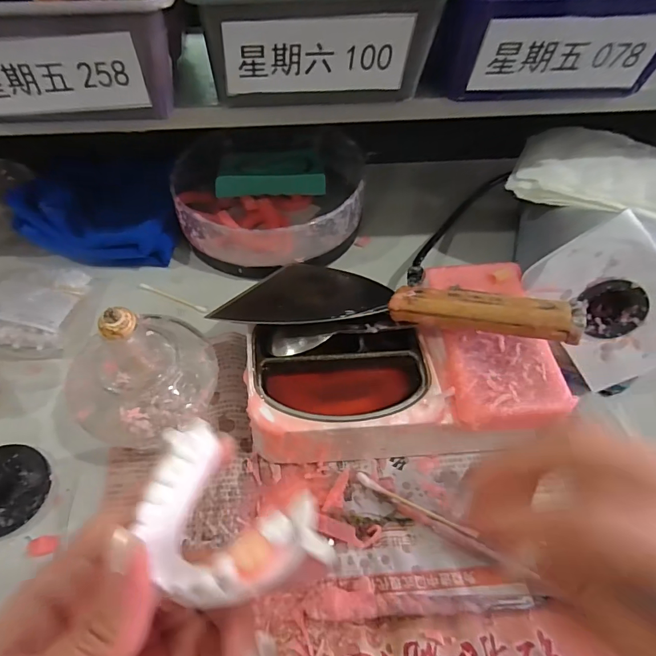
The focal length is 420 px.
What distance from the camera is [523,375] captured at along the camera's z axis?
0.273 metres

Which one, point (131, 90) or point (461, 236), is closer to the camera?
point (131, 90)

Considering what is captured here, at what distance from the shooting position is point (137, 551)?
0.117 metres

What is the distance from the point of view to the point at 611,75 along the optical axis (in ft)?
1.062

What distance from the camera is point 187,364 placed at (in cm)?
25.0

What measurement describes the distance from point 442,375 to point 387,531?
104 mm

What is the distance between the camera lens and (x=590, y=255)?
0.995 ft

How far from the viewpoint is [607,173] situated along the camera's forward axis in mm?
390

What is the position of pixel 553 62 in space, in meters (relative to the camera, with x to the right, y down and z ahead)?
(0.141, -0.170, 0.309)

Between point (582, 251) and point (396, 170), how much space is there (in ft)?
0.939

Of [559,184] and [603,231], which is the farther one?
[559,184]

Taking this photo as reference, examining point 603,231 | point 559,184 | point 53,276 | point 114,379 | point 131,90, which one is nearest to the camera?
point 114,379

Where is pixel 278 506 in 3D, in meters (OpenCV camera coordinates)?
(-0.033, 0.114, 0.258)

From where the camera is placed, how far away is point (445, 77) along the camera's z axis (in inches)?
12.41

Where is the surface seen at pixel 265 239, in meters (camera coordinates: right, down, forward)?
(-0.058, -0.076, 0.370)

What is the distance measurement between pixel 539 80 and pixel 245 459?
322 mm

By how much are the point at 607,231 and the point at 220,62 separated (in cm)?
26.6

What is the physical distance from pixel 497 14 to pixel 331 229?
17.0 cm

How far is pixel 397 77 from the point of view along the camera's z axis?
29.6cm

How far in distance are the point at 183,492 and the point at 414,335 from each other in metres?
0.194

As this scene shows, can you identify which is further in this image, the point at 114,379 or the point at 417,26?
the point at 417,26

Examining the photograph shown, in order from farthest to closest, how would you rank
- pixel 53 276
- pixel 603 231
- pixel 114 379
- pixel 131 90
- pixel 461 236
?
1. pixel 461 236
2. pixel 53 276
3. pixel 603 231
4. pixel 131 90
5. pixel 114 379

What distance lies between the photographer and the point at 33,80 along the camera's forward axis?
9.86 inches
